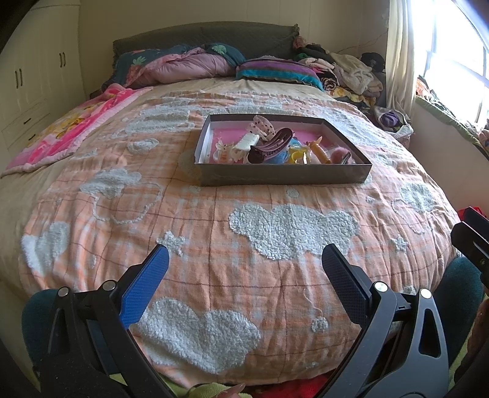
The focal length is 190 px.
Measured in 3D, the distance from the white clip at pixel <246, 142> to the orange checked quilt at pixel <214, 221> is 0.145 m.
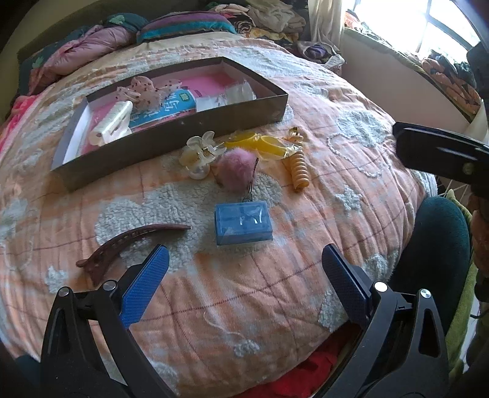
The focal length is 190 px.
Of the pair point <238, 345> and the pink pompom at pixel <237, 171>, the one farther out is the pink pompom at pixel <237, 171>.
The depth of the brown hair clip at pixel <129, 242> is 0.136 m.
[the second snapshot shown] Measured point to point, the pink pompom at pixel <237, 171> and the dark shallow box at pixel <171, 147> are 0.086 m apart.
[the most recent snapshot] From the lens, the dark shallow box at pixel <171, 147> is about 0.191 m away.
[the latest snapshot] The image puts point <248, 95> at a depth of 0.238 m.
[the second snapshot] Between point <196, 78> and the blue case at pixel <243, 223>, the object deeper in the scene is point <196, 78>.
